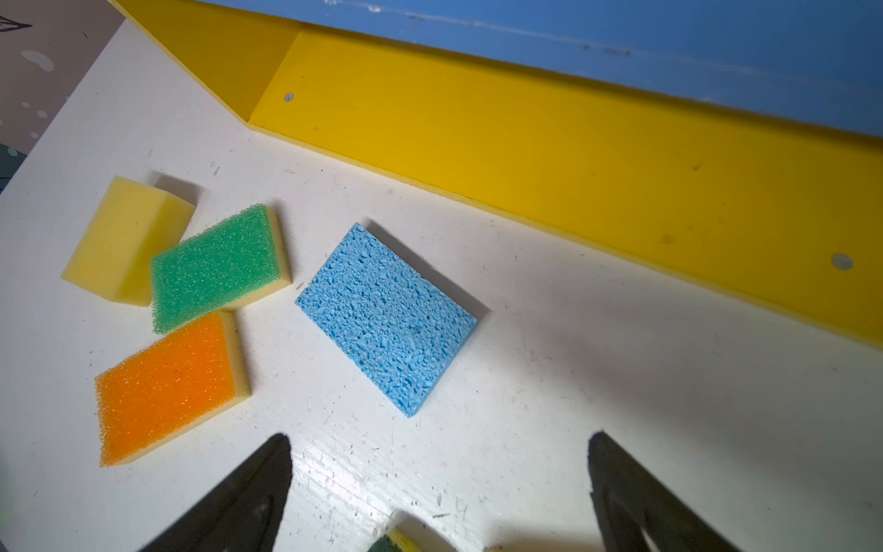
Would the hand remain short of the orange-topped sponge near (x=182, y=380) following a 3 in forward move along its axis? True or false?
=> true
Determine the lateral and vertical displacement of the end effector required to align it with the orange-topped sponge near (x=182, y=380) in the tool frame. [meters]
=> Go 0.194 m left and 0.088 m down.
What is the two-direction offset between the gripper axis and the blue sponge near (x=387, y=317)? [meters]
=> It's 0.035 m left and 0.040 m down.
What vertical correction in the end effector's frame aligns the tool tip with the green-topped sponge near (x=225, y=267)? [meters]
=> Go 0.025 m down.
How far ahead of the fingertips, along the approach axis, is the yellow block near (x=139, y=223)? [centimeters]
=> 20.3 cm ahead.
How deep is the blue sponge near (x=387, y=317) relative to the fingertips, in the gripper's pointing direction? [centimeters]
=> Approximately 12.3 cm.
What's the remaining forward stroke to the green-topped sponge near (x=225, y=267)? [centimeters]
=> 16.9 cm forward.
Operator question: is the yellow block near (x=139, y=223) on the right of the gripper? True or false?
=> false
